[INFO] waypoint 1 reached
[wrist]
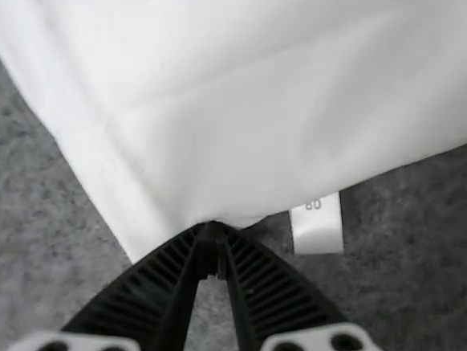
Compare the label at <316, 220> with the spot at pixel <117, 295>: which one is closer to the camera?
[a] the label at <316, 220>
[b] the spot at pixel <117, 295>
b
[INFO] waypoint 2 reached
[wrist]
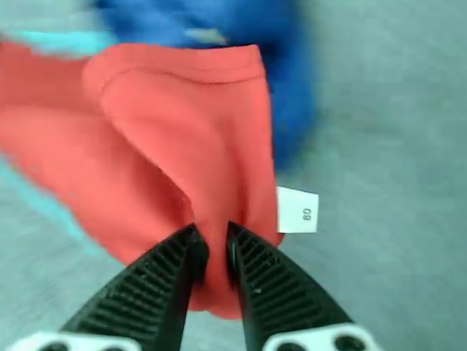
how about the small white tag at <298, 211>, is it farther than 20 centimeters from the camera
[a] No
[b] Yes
b
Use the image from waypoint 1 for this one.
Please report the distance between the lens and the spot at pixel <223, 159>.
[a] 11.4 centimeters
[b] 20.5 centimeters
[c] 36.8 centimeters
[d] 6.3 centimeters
a
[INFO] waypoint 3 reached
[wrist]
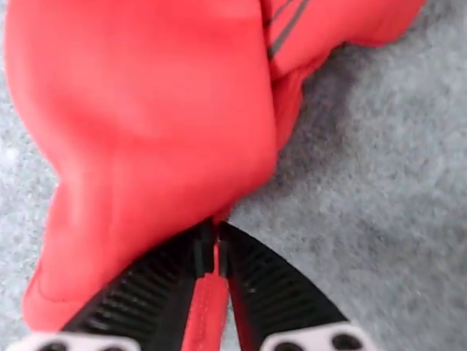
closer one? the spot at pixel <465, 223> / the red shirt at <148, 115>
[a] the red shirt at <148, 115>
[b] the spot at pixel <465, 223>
a
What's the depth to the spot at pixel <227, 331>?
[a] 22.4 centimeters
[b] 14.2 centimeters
b
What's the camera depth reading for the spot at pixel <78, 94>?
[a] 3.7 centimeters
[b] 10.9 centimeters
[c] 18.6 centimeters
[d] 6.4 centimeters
b
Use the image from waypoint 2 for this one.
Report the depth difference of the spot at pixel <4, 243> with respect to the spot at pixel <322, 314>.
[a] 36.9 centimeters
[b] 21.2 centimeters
b
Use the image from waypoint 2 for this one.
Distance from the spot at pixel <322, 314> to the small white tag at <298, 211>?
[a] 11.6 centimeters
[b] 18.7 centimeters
b
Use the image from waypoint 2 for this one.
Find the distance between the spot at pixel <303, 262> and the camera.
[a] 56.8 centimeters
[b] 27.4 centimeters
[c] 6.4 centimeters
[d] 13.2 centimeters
b
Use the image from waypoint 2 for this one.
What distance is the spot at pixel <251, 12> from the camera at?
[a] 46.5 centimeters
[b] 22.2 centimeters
b
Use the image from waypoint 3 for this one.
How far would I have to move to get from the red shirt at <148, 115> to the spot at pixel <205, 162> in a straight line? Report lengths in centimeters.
2.2 centimeters
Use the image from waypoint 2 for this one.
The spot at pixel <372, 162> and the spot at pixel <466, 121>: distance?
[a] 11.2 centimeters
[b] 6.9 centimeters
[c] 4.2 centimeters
b
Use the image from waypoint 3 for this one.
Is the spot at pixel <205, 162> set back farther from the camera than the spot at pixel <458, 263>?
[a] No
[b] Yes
a
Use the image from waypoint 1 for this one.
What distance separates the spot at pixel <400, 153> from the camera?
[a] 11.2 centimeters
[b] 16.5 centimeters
a
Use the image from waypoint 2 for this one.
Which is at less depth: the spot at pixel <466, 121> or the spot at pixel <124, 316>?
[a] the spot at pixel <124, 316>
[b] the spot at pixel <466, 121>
a
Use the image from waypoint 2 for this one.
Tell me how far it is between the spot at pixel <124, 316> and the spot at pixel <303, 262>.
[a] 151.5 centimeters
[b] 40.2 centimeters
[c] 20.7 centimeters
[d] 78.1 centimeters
c
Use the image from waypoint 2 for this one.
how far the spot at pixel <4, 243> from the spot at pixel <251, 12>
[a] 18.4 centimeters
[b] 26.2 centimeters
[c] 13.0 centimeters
b
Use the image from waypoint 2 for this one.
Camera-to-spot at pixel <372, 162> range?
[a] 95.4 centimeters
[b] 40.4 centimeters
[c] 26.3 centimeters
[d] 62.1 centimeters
c
